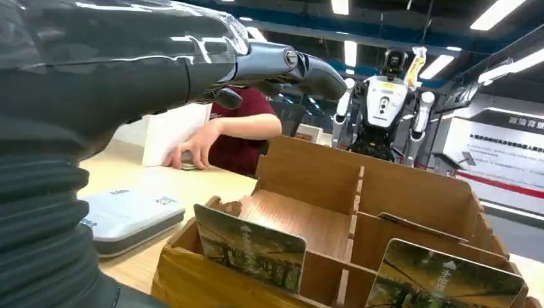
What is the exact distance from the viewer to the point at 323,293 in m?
0.15

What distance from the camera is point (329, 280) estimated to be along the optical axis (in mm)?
155

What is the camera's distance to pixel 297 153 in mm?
275

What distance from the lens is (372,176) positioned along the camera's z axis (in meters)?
0.26

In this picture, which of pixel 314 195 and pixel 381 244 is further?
pixel 314 195

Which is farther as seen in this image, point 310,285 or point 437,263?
point 310,285

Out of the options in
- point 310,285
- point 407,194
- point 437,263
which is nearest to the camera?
point 437,263

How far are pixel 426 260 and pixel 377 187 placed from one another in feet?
0.49

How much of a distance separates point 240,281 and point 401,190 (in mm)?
182

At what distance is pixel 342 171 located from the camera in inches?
10.51

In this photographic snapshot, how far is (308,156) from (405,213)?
0.11 metres

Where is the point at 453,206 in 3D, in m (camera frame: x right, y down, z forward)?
(0.159, 0.046, 0.245)

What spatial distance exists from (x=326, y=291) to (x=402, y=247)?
0.06 meters

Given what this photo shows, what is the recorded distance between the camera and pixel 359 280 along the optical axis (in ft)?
0.49

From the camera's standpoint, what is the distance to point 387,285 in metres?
0.13

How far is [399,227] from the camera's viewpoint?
0.615 feet

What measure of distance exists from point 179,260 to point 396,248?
0.357 feet

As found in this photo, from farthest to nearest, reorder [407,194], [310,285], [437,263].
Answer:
[407,194] > [310,285] > [437,263]

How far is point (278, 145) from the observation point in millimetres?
278

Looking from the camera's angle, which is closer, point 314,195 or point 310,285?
point 310,285

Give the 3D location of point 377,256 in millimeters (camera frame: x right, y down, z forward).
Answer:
(73, 73, 197)

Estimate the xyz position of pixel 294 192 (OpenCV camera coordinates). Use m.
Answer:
(0.018, 0.037, 0.280)

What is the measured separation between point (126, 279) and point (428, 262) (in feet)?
0.72
